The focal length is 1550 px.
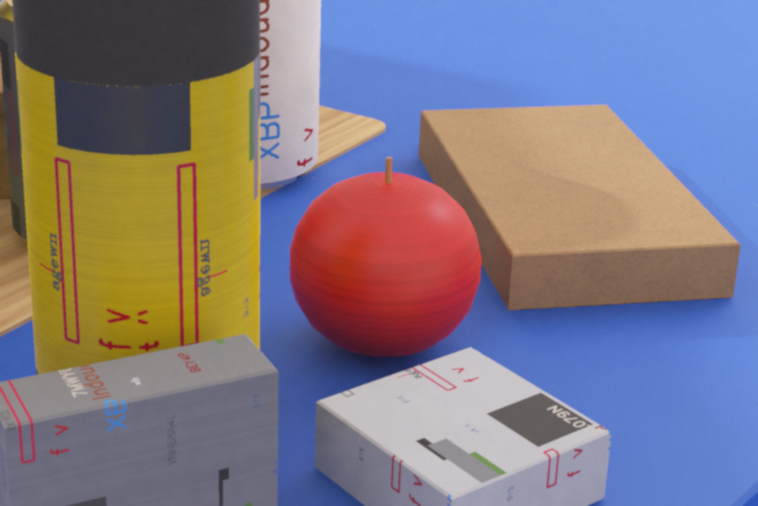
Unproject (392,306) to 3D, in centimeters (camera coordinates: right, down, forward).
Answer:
(0.5, 2.0, 58.4)

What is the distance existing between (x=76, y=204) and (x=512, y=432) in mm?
163

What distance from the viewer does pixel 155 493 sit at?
464 millimetres

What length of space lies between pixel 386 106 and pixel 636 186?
0.213 meters

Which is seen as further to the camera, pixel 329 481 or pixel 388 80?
pixel 388 80

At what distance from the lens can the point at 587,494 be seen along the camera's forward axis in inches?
20.78

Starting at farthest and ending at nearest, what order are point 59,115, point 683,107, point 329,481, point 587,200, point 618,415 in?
1. point 683,107
2. point 587,200
3. point 618,415
4. point 329,481
5. point 59,115

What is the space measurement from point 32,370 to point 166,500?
0.156 metres

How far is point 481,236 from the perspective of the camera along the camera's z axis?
2.301 feet

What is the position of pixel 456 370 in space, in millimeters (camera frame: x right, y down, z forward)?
(28, 42, 557)

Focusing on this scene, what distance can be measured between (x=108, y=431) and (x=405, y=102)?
0.485 metres

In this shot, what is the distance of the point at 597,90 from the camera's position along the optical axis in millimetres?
935

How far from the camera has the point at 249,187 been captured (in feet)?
1.620

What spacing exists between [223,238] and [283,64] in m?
0.267

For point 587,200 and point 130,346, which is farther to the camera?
point 587,200

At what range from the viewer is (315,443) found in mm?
542

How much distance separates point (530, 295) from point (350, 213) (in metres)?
0.109

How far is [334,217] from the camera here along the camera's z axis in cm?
59.2

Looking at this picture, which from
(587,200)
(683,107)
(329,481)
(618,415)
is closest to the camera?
(329,481)

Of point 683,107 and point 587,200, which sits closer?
point 587,200

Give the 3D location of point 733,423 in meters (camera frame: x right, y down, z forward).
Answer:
(0.133, 0.064, 0.585)

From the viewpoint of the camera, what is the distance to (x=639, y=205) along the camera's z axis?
0.706 m

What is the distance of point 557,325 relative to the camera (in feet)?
2.142
